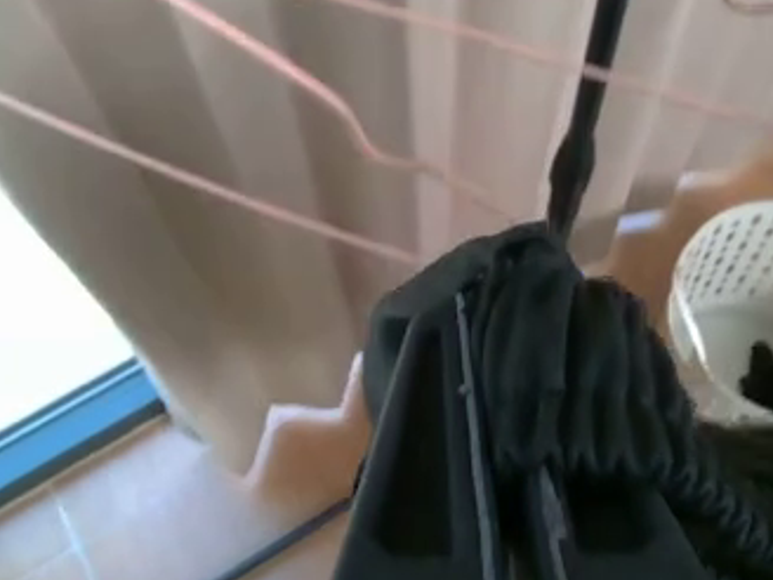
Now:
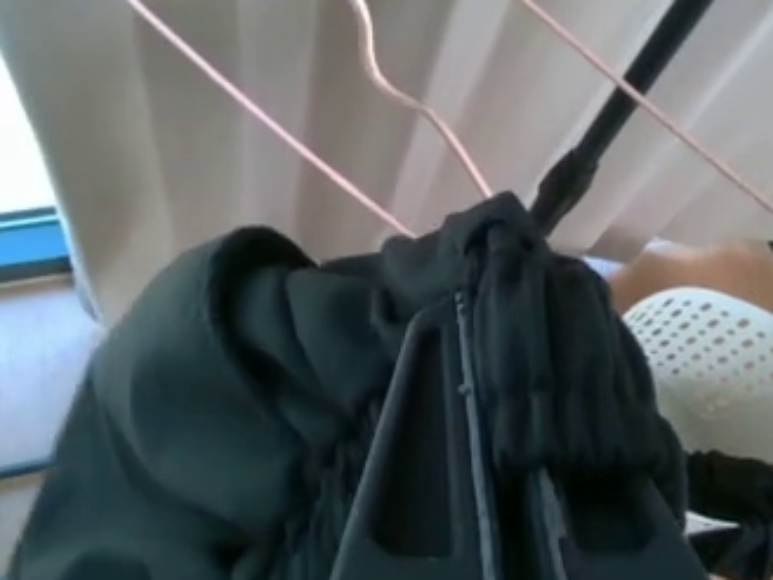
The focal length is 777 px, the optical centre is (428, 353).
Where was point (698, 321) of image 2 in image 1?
[755, 236]
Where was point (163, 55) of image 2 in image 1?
[176, 196]
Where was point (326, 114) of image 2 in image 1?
[334, 187]
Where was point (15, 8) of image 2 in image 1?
[42, 210]
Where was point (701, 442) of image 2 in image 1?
out of view
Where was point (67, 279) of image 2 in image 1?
[165, 416]
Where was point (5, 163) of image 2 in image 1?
[75, 339]
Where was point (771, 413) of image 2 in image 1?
out of view
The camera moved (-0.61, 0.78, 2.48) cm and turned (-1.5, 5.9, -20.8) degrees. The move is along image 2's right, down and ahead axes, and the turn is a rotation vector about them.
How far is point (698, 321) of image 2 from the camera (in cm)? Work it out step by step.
Same point in image 1: (755, 236)
Lens distortion: small
With the camera's turn undone = (755, 236) rotated by (1.5, -5.9, 20.8) degrees = (689, 326)
Parallax in x = 689 - 698 = -9 px, too small to triangulate
Estimated depth: about 131.2 cm
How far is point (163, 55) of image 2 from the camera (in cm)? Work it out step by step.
Same point in image 1: (176, 196)
Lens distortion: small
With the camera's turn undone = (176, 196) rotated by (1.5, -5.9, 20.8) degrees = (164, 72)
Parallax in y = 72 - 55 = 17 px
Pixels from centre = 72 - 353 = -281 px
Depth = (focal length * move down - pixels from centre * move ahead) / parallax = (777 * 0.78 - (-281) * 2.48) / 17 = (606.06 - (-696.88)) / 17 = 1302.94 / 17 = 76.6 cm
